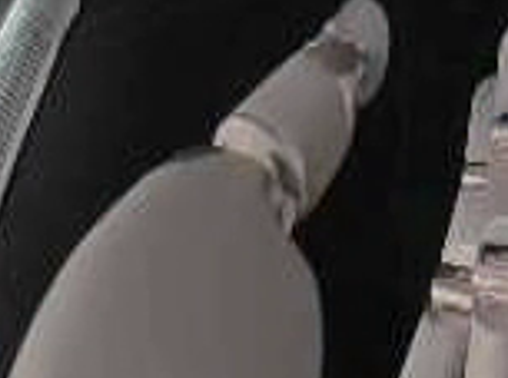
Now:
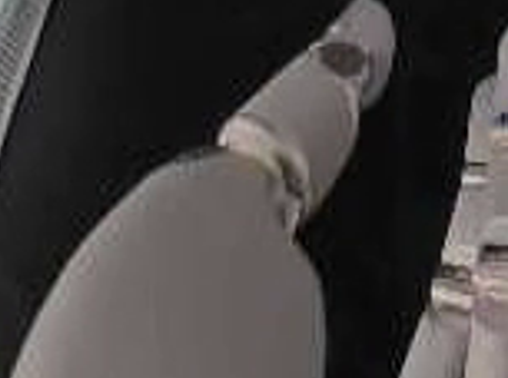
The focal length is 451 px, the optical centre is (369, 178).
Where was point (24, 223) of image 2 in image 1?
[29, 257]
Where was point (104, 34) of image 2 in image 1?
[115, 76]
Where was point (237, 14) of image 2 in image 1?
[247, 68]
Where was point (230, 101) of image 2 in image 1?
hidden
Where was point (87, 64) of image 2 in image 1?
[98, 104]
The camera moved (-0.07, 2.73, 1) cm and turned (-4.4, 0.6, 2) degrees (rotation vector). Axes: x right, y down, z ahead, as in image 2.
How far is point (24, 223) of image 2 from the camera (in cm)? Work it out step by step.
Same point in image 1: (29, 257)
Lens distortion: too large to triangulate
Depth ≈ 101.3 cm
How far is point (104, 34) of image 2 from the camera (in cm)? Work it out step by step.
Same point in image 1: (115, 76)
Lens distortion: too large to triangulate
Depth ≈ 110.1 cm
